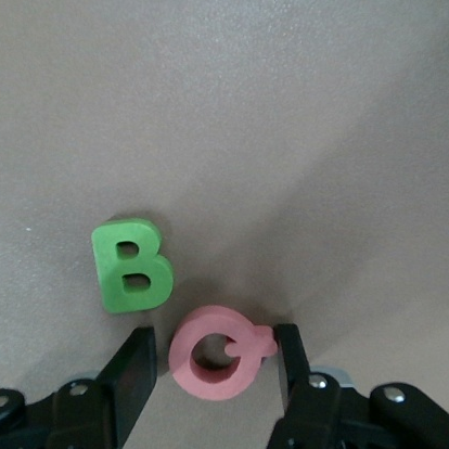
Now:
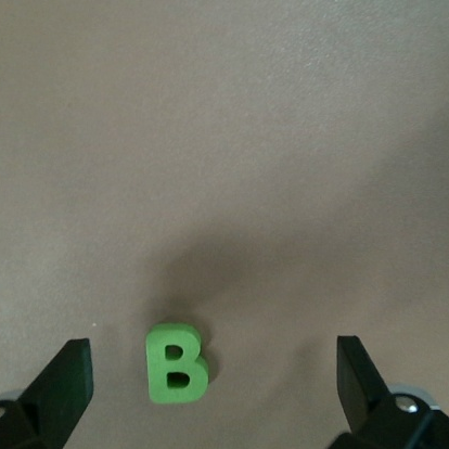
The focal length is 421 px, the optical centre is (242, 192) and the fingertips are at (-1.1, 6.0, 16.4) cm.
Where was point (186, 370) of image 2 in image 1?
[145, 271]
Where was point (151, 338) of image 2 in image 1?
[98, 235]
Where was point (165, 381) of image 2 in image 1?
[120, 285]
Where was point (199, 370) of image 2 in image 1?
[160, 269]
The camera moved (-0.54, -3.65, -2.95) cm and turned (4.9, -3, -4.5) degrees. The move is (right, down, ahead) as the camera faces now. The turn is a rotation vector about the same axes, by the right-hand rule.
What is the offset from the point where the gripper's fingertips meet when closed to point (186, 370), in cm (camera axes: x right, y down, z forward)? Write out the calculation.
Same point in image 1: (145, 271)
Lens distortion: small
With the camera's turn undone = (145, 271) rotated by (-4.9, 3, 4.5) degrees = (159, 301)
Disparity in y = 301 − 370 = -69 px
Pixels from centre = 301 − 192 = 109 px
Depth = (focal length × move down − pixels from centre × move ahead) ÷ disparity = (421 × (-3.65) − 109 × (-2.95)) ÷ (-69) = (-1536.65 − (-321.55)) ÷ (-69) = -1215.1 ÷ (-69) = 17.6 cm
Right of the camera = (x − centre x) × depth ÷ focal length = (186 − 242) × 17.6 ÷ 421 = -2.3 cm
Down from the camera = (y − centre y) × depth ÷ focal length = (370 − 192) × 17.6 ÷ 421 = 7.4 cm
From the fingertips = (right, down, depth) − fingertips = (-2.3, 7.4, 17.6) − (-1.1, 6.0, 16.4) = (-1.2, 1.4, 1.2) cm
Between the fingers? maybe
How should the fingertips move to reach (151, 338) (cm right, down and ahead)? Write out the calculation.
Same point in image 1: (98, 235)
Lens distortion: small
With the camera's turn undone = (98, 235) rotated by (-4.9, 3, 4.5) degrees = (116, 260)
Disparity in y = 260 − 338 = -78 px
Pixels from centre = 260 − 192 = 68 px
Depth = (focal length × move down − pixels from centre × move ahead) ÷ disparity = (421 × (-3.65) − 68 × (-2.95)) ÷ (-78) = (-1536.65 − (-200.6)) ÷ (-78) = -1336.05 ÷ (-78) = 17.1 cm
Right of the camera = (x − centre x) × depth ÷ focal length = (151 − 242) × 17.1 ÷ 421 = -3.7 cm
Down from the camera = (y − centre y) × depth ÷ focal length = (338 − 192) × 17.1 ÷ 421 = 5.9 cm
From the fingertips = (right, down, depth) − fingertips = (-3.7, 5.9, 17.1) − (-1.1, 6.0, 16.4) = (-2.6, -0.1, 0.7) cm
Between the fingers? maybe
